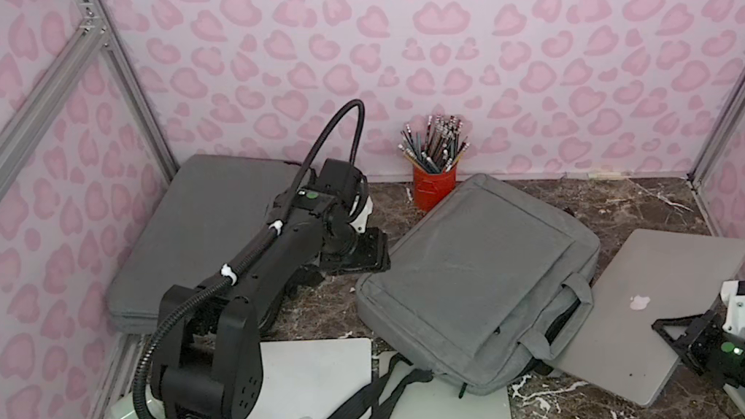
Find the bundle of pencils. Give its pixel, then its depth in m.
(435, 150), 1.113 m
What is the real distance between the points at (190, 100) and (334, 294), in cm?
49.6
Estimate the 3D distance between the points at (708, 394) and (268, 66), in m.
0.983
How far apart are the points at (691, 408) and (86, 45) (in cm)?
115.3
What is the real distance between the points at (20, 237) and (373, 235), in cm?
51.6
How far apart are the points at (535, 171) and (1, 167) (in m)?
0.994
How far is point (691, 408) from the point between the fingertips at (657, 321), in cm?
20.0
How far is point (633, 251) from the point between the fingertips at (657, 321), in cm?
20.4
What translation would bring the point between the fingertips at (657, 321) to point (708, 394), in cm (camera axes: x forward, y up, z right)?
9.4, -13.8, 12.8
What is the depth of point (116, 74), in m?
1.016
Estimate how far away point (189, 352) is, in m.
0.552
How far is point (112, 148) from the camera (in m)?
1.037
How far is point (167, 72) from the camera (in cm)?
106.6
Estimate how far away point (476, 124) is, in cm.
116.7
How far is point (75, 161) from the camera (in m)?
0.928
